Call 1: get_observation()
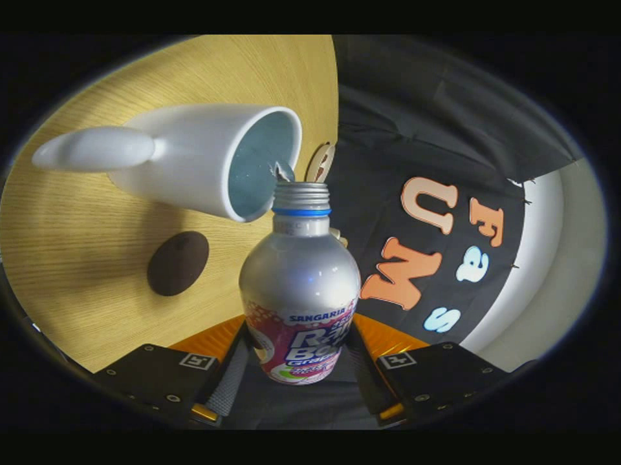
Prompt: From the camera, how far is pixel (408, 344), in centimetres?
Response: 8.8 centimetres

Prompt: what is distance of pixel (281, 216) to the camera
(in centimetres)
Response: 9.8 centimetres

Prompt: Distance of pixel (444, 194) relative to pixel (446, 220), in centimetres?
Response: 13.7 centimetres

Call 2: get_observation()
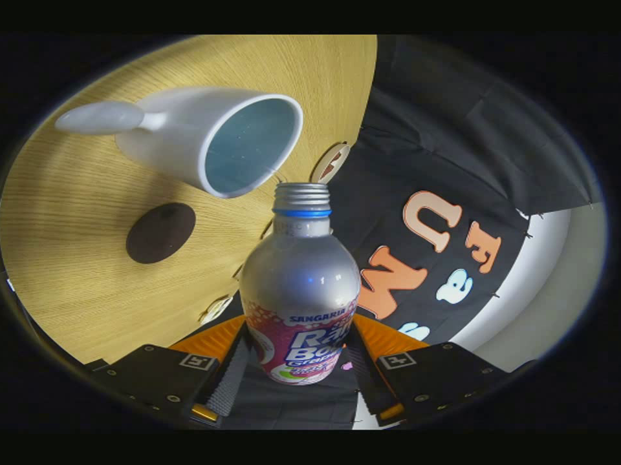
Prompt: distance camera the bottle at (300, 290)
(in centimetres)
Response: 9.0 centimetres

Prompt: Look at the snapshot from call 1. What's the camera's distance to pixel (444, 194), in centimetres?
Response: 78.8 centimetres

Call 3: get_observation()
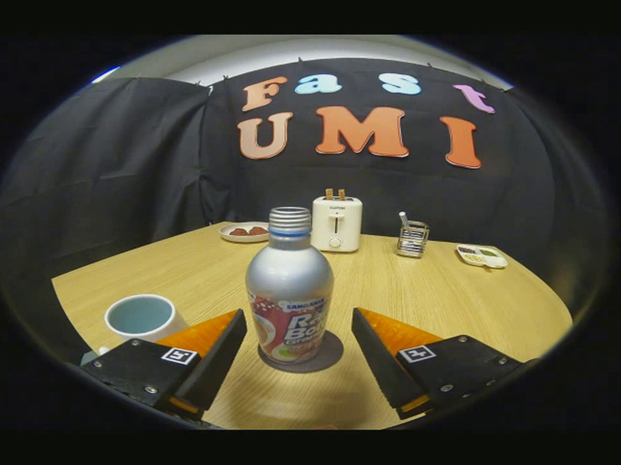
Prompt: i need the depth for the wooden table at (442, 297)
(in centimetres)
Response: 33.2 centimetres

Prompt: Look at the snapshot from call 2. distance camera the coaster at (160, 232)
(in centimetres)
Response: 20.7 centimetres

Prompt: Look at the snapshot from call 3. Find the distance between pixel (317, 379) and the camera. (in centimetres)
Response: 16.9 centimetres

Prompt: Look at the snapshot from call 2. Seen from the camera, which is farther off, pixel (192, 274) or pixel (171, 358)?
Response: pixel (192, 274)

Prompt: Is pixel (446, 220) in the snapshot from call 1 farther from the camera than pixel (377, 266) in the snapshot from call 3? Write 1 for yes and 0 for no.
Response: 1

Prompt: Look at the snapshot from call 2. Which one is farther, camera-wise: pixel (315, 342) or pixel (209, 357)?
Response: pixel (315, 342)

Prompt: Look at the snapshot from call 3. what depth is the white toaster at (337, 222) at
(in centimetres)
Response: 60.4 centimetres

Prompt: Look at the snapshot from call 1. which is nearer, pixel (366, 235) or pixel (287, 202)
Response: pixel (287, 202)

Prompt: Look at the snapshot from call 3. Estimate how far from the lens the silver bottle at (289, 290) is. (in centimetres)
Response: 14.4 centimetres

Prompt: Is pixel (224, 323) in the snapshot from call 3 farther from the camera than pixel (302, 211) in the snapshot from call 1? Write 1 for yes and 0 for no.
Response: 1

